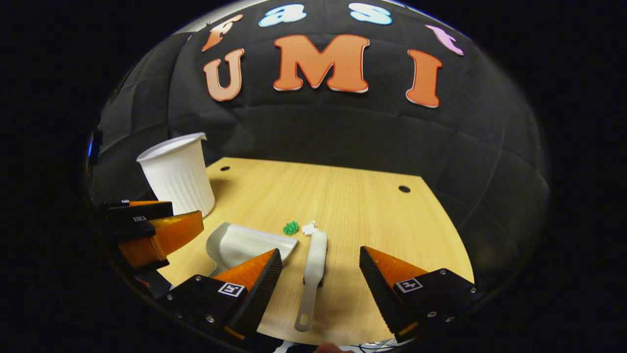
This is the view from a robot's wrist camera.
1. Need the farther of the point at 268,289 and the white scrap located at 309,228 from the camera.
white scrap located at 309,228
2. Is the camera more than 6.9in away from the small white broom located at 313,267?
yes
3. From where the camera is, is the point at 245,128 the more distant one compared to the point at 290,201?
yes
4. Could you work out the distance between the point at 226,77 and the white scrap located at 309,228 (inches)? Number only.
28.7
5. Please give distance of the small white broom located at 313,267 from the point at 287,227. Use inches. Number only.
6.1
